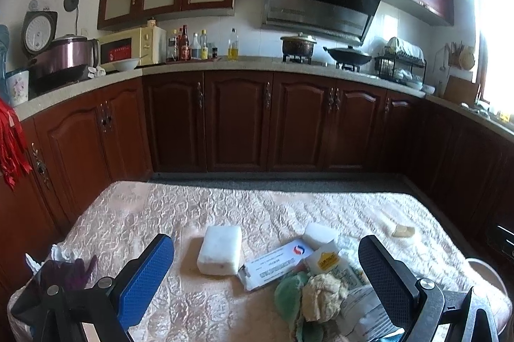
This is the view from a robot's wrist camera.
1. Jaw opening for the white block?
~6.4 centimetres
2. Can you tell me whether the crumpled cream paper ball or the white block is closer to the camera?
The crumpled cream paper ball
